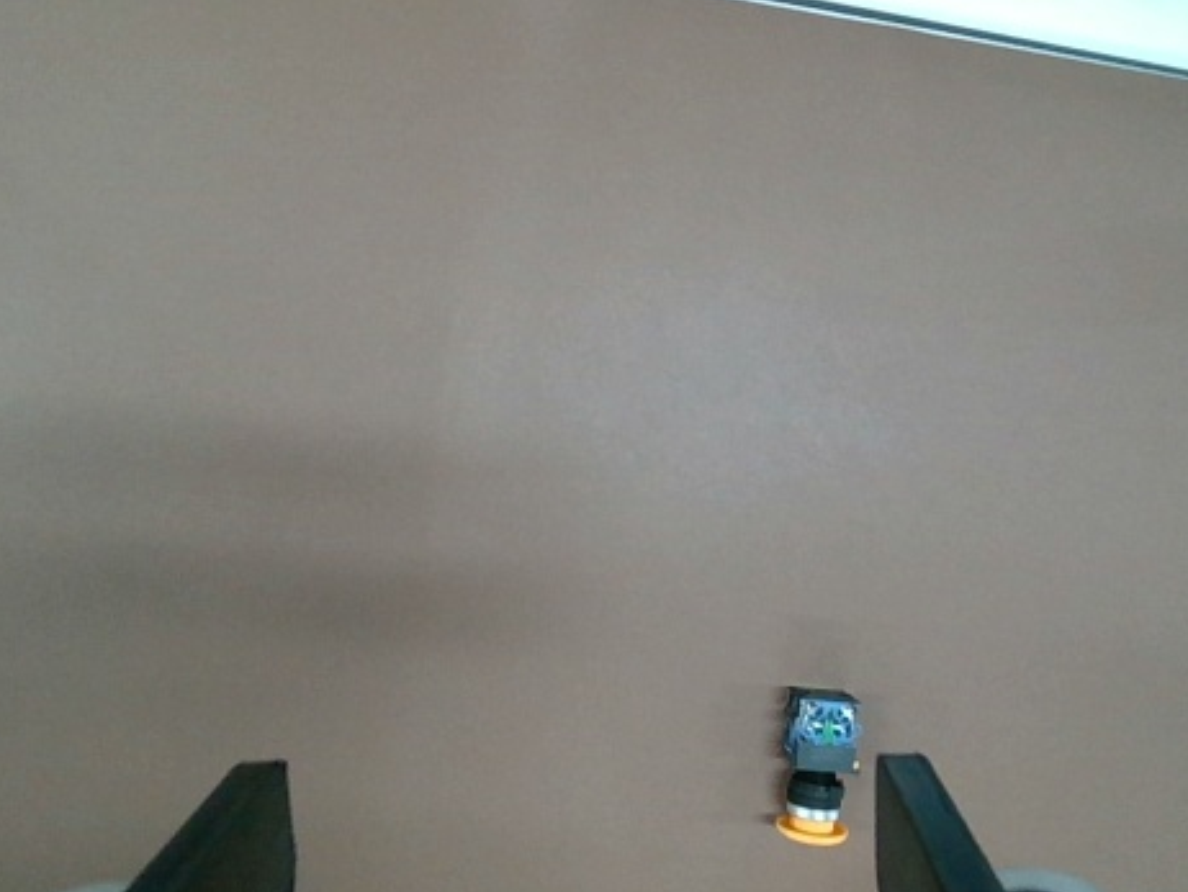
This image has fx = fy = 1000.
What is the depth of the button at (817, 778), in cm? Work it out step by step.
Real size ~ 8.1 cm
Opposite edges: (811, 845), (826, 689)
Apparent size = sqrt((826 - 811)**2 + (845 - 689)**2) = 157 px
Depth = focal length * real size / apparent size = 1000 * 8.1 / 157 = 51.6 cm
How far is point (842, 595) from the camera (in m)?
0.558
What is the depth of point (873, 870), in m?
0.560
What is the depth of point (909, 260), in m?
0.563
